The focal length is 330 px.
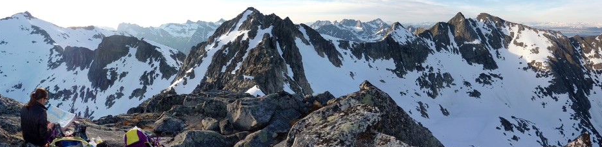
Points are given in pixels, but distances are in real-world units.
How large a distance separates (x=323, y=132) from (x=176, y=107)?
17.2 meters

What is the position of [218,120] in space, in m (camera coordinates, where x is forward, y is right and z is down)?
(18.67, -4.72, 2.70)

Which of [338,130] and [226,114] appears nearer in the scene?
[338,130]

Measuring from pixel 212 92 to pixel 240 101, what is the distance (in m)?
22.4

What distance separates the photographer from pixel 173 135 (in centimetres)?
1682

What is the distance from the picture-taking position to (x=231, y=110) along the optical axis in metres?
17.7

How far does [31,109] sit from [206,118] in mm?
11227

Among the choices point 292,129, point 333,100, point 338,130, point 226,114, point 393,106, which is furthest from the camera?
point 226,114

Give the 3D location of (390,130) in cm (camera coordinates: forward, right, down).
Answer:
(1124, 306, 196)

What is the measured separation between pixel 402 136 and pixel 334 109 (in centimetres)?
268

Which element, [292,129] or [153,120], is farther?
[153,120]

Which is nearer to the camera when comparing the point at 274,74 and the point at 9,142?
the point at 9,142

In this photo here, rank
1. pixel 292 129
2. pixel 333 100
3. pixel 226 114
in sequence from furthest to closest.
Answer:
pixel 226 114, pixel 333 100, pixel 292 129

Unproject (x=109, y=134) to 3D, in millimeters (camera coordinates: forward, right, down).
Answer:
(14619, -8595, 2729)

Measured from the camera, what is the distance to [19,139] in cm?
1015

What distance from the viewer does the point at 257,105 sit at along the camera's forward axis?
16.9 meters

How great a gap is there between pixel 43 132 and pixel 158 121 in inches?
330

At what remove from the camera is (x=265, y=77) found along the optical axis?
205 feet

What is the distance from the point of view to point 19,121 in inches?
518

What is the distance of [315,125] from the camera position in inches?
402

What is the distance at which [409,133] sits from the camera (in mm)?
12814

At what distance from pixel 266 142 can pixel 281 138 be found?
1.02 m

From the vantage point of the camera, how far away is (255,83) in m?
58.7
